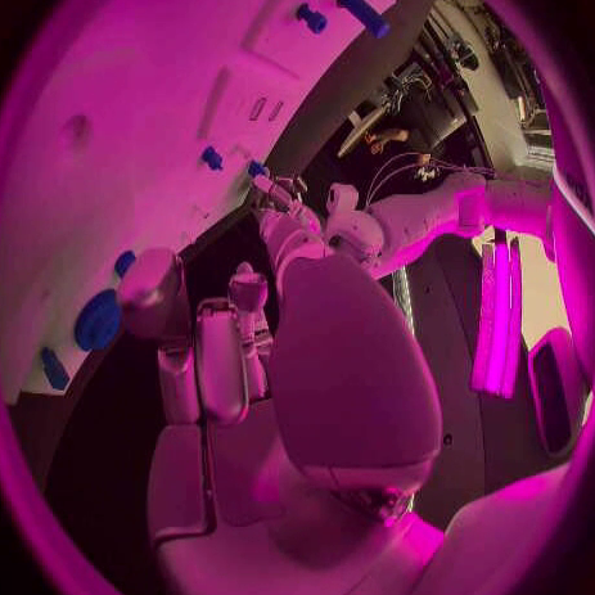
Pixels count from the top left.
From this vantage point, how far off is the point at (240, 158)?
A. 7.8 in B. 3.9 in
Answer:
A
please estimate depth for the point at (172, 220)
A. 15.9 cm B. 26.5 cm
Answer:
A
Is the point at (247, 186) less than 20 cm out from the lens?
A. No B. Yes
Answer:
A
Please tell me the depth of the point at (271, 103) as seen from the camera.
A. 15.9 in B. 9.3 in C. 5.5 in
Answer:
C
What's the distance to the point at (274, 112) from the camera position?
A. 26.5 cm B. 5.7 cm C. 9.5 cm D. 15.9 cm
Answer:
D
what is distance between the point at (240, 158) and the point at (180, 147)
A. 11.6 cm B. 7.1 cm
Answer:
A
